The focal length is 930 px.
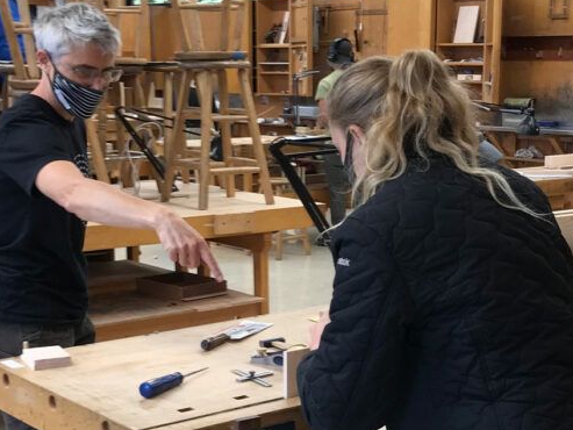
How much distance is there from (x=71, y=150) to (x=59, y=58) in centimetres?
22

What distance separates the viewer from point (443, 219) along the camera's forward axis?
1.43 m

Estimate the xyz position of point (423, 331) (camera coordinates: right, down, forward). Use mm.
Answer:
(214, 183, 1450)

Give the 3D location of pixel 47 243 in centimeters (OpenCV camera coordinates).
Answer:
(-56, 7, 221)

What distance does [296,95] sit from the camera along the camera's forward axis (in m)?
10.7

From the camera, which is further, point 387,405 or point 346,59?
point 346,59

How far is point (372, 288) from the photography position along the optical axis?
4.66 feet

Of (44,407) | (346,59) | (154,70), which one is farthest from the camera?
(346,59)

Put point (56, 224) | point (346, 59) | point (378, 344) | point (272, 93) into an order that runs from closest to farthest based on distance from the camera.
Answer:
1. point (378, 344)
2. point (56, 224)
3. point (346, 59)
4. point (272, 93)

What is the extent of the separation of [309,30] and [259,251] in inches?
269

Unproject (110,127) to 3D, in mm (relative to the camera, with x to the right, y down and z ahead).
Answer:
(-913, -457, 4869)

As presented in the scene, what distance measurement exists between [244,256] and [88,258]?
253 centimetres

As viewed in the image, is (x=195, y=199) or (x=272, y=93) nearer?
(x=195, y=199)

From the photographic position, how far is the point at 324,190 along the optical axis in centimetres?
790

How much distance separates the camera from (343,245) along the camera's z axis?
4.83ft

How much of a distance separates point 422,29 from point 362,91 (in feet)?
25.4

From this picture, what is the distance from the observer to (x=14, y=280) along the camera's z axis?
2239 mm

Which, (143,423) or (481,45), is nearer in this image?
(143,423)

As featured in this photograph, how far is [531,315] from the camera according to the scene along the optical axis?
144 cm

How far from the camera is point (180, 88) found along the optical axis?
3.91m

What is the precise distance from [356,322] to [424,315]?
11 centimetres

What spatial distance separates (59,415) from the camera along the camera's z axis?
1775 millimetres

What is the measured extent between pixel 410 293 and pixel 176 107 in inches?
110
